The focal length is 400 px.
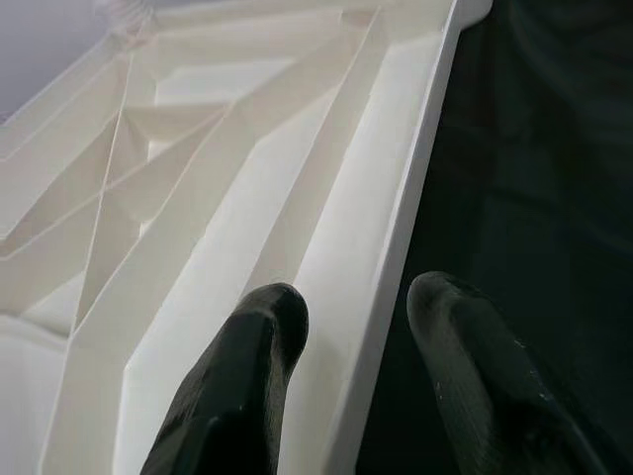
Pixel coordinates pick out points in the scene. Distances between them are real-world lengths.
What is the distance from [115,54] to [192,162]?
0.20 m

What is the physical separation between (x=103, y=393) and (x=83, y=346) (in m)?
0.02

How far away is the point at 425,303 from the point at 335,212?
98mm

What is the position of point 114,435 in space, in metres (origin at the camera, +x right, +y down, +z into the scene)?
(-0.076, 0.073, 0.148)

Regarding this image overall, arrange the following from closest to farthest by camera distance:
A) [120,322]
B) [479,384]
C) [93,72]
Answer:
[479,384] < [120,322] < [93,72]

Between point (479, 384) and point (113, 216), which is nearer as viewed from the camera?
point (479, 384)

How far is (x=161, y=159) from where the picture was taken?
21.6 cm

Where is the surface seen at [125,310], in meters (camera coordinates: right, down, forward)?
(-0.082, 0.030, 0.168)

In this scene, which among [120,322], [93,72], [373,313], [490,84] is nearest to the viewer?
[373,313]

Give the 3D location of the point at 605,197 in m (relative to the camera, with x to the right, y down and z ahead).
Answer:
(0.115, -0.017, 0.162)

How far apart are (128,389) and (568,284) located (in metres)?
0.17

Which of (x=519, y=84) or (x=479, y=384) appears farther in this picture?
(x=519, y=84)

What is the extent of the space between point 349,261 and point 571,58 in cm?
17.6

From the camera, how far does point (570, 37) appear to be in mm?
231

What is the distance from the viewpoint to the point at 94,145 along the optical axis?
0.860 ft

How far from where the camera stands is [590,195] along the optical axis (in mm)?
164

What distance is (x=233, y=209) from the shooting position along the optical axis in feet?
0.68

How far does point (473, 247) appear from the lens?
16.4 centimetres

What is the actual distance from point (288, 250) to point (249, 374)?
105 millimetres

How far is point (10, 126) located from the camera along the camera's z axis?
0.26 metres

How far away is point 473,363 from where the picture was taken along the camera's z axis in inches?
2.61

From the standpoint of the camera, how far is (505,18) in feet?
0.83

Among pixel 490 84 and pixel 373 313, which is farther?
pixel 490 84
